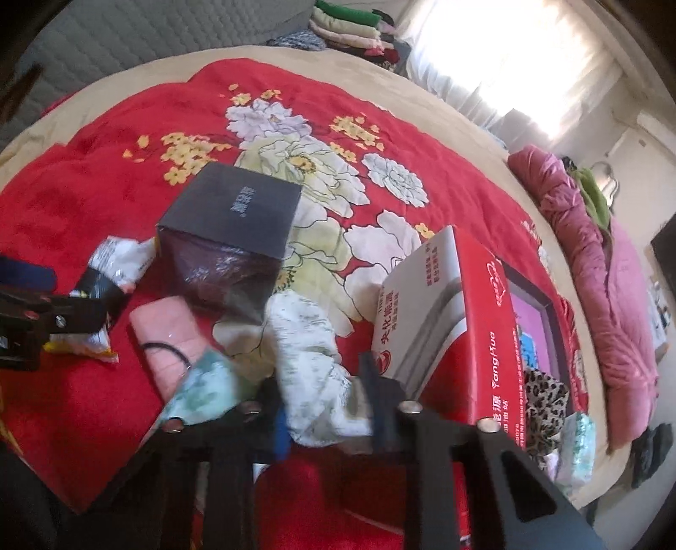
1. Please report how much more distance separates the camera from the point at (423, 87) than from the dark box at pixel (232, 228). Answer in cm. Return JSON.
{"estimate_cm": 167.3}
2. Depth check: is the pale floral cloth at pixel (308, 360) in front of the point at (434, 304) from the camera's point of view? Return JSON.
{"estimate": true}
